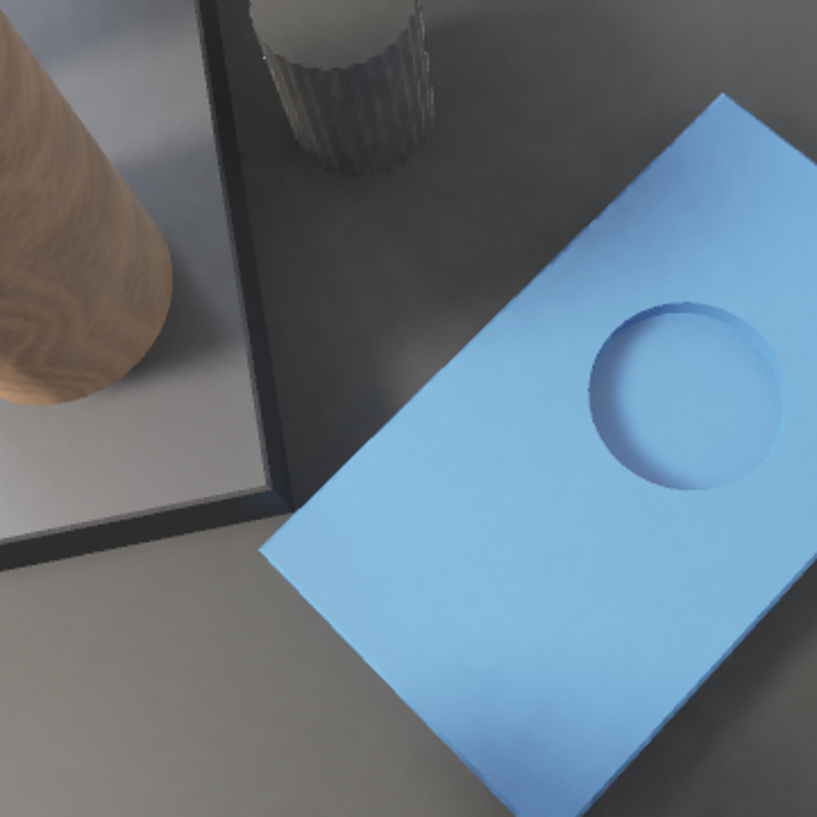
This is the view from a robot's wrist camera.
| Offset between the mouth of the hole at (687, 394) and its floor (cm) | 0.3 |
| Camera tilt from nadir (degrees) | 17 |
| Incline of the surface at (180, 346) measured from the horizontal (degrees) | 0 |
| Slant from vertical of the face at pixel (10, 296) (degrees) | 0 |
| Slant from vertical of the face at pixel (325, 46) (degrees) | 90 |
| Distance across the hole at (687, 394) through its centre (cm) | 2.3 |
